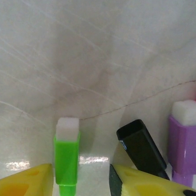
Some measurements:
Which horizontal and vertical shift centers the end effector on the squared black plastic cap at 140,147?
26 mm to the right, 23 mm up
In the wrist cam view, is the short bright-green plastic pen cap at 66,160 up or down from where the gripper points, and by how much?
16 mm up
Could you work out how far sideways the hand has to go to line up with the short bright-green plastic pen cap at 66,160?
7 mm to the left
